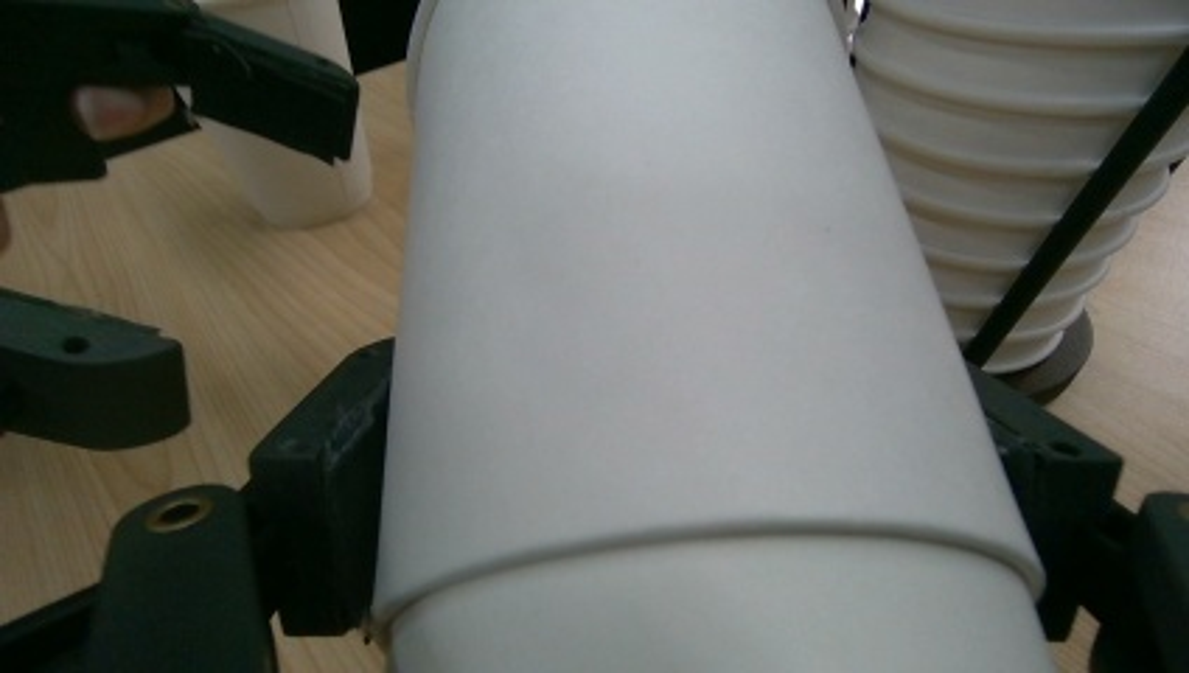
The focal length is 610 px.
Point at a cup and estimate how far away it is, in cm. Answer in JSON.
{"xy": [674, 312], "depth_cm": 5.6}
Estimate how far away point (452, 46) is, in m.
0.08
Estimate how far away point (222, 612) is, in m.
0.05
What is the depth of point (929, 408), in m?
0.06
